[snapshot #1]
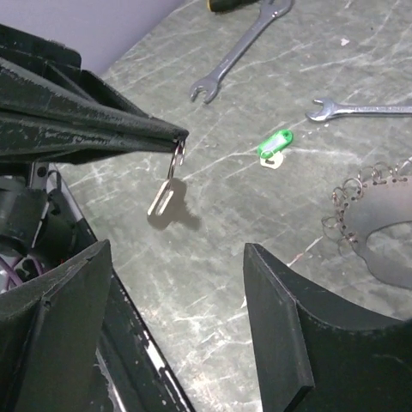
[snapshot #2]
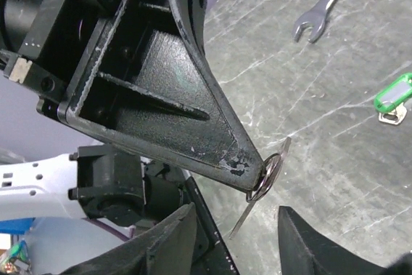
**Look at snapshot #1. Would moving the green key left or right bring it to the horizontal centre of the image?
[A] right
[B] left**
B

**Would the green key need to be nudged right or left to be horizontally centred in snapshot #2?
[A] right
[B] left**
B

